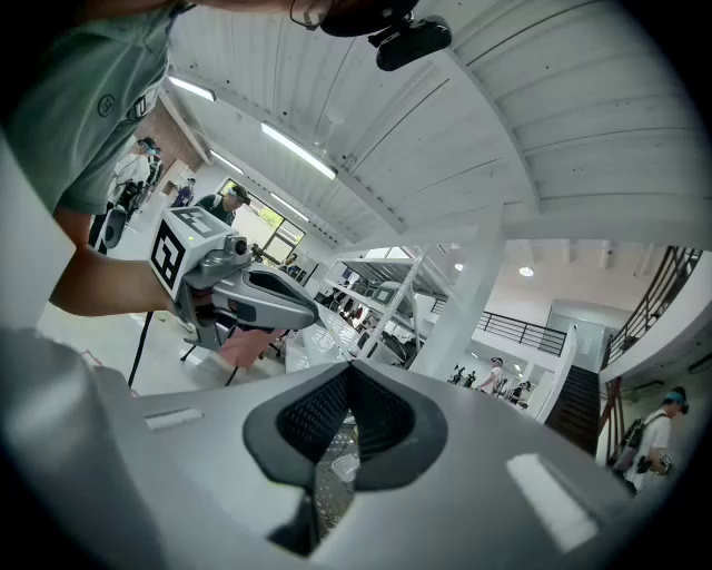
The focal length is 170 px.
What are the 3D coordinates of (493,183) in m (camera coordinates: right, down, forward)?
(1.290, -0.895, 1.151)

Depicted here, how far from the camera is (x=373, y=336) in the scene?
1.15 meters

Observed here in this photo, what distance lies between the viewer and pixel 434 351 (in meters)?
1.15

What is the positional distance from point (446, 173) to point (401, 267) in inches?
43.31

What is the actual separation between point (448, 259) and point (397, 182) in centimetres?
242.2

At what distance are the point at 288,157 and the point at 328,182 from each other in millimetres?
888

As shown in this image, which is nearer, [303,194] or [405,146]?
[405,146]

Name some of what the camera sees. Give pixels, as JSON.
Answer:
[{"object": "clear plastic container", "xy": [345, 465]}, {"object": "mesh table", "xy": [325, 495]}]

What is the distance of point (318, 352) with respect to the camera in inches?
72.81

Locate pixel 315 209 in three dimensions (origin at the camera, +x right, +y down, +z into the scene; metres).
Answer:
(-0.936, -1.775, 3.994)

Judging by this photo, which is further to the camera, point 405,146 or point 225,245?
point 405,146

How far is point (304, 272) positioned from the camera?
16.849 feet

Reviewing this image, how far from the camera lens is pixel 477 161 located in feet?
3.56

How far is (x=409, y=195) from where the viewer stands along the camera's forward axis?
6.667 ft

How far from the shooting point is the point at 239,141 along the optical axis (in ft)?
8.45

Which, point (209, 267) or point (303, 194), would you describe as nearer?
point (209, 267)

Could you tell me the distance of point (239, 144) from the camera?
266.1 centimetres

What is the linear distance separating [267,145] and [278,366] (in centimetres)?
382.2
